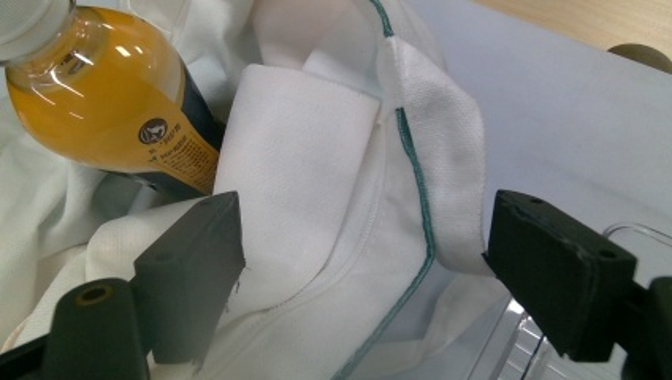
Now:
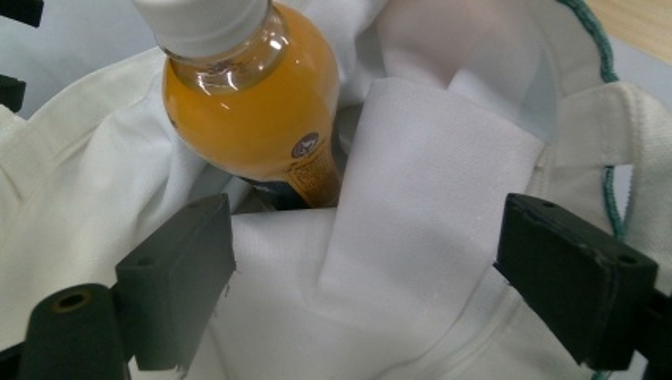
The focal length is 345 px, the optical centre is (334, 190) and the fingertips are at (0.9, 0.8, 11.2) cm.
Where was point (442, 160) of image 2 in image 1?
[295, 131]
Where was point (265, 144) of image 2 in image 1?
[109, 134]
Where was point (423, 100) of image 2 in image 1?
[274, 80]
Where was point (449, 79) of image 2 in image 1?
[304, 61]
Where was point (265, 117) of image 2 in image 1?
[100, 108]
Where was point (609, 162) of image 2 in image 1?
[396, 105]
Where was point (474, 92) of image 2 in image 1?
[324, 68]
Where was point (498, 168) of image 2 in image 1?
[341, 130]
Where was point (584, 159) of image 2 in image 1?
[389, 107]
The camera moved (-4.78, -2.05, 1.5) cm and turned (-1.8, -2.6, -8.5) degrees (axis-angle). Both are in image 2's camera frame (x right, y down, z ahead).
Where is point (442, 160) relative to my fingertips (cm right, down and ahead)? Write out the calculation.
Same point in image 1: (295, 131)
Lens distortion: small
Without the rotation = (295, 131) rotated by (1.8, 2.6, 8.5) degrees = (321, 116)
Shift in x = 321 - 442 = -121 px
Pixels from centre = 321 - 334 = -13 px
Depth = (focal length * move right - pixels from centre * move ahead) / shift = (345 * (-4.78) - (-13) * 1.5) / (-121) = (-1649.1 - (-19.5)) / (-121) = -1629.6 / (-121) = 13.5 cm
Right of the camera = (x - centre x) * depth / focal length = (442 - 334) * 13.5 / 345 = 4.2 cm
Down from the camera = (y - centre y) * depth / focal length = (160 - 190) * 13.5 / 345 = -1.2 cm
Offset = (right, down, depth) - fingertips = (4.2, -1.2, 13.5) - (0.9, 0.8, 11.2) = (3.3, -2.0, 2.3) cm
Would closing now pinch that exact spot? no
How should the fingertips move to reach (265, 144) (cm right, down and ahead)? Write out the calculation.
Same point in image 1: (109, 134)
Lens distortion: small
Without the rotation = (109, 134) rotated by (1.8, 2.6, 8.5) degrees = (140, 94)
Shift in x = 140 - 265 = -125 px
Pixels from centre = 140 - 334 = -194 px
Depth = (focal length * move right - pixels from centre * move ahead) / shift = (345 * (-4.78) - (-194) * 1.5) / (-125) = (-1649.1 - (-291)) / (-125) = -1358.1 / (-125) = 10.9 cm
Right of the camera = (x - centre x) * depth / focal length = (265 - 334) * 10.9 / 345 = -2.2 cm
Down from the camera = (y - centre y) * depth / focal length = (144 - 190) * 10.9 / 345 = -1.5 cm
Offset = (right, down, depth) - fingertips = (-2.2, -1.5, 10.9) - (0.9, 0.8, 11.2) = (-3.1, -2.3, -0.3) cm
Would closing now pinch that exact spot? no
